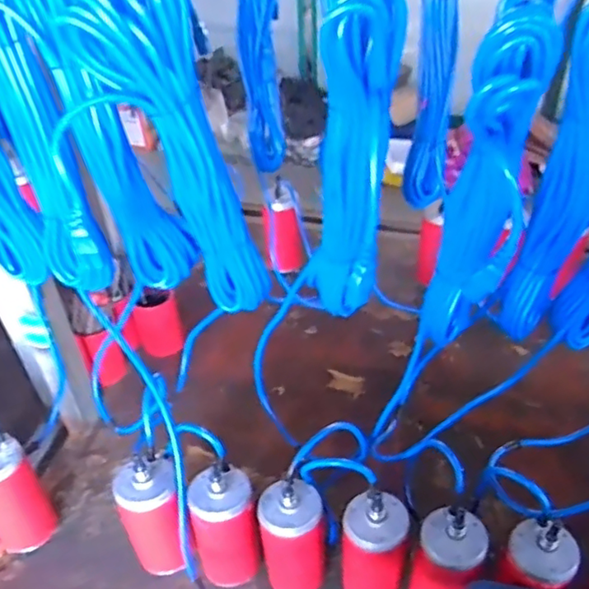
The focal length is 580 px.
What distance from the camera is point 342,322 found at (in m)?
1.14

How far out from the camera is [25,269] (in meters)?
0.75

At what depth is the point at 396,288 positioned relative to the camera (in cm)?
139.3

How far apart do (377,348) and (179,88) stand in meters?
0.69

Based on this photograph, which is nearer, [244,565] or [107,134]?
[107,134]

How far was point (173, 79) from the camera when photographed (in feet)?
1.79

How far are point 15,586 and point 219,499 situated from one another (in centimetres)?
33.0

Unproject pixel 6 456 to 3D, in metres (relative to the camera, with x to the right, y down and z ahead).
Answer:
(-0.357, 0.206, 0.729)

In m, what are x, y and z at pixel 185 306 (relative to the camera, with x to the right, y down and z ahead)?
(-0.213, 0.030, 1.186)

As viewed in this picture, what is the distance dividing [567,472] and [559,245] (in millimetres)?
372

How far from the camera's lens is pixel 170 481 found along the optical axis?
0.71m

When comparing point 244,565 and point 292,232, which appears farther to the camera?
point 292,232

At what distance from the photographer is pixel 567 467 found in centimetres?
78.2

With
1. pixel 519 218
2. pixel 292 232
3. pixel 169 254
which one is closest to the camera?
pixel 519 218

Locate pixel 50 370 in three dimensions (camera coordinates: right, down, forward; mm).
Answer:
(-356, 117, 877)

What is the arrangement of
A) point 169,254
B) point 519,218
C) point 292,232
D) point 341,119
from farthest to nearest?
point 292,232 > point 169,254 > point 341,119 > point 519,218

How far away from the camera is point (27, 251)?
0.74m

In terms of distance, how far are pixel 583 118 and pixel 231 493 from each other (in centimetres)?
52.8

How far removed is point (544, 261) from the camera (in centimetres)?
61.1

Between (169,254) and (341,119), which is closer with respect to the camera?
(341,119)

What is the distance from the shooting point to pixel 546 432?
3.144ft

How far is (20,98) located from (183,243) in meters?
0.21
